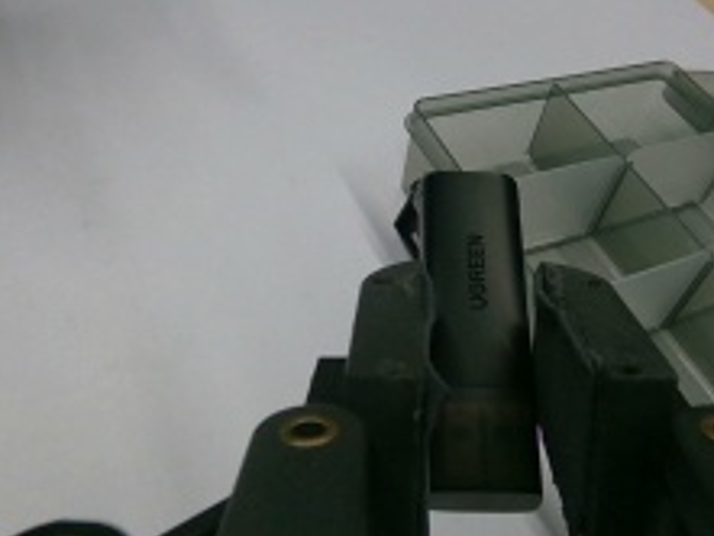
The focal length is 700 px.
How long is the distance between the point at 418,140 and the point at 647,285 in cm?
9.4

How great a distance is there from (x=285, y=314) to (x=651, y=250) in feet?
0.434

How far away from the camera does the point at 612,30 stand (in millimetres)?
389

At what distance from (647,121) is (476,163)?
3.33 inches

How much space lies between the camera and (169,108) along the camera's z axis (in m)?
0.301

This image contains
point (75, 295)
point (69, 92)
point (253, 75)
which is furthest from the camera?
point (253, 75)

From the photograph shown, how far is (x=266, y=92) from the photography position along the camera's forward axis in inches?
12.45

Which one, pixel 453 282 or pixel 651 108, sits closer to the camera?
pixel 453 282

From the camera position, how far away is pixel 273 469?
0.210 ft

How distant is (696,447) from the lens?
6.4 cm

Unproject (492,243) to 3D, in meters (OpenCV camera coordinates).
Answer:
(0.020, -0.004, 0.101)

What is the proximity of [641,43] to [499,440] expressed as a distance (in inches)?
14.25

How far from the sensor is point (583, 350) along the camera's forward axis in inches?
2.96

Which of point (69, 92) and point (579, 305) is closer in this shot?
point (579, 305)

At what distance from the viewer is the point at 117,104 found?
300 mm

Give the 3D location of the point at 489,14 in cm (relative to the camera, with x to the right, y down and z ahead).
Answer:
(7.3, -14.0, 38.4)

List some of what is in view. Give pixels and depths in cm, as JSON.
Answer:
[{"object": "small black UGREEN adapter", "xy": [476, 330], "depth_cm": 9.4}]

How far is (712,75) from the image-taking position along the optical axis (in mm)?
317
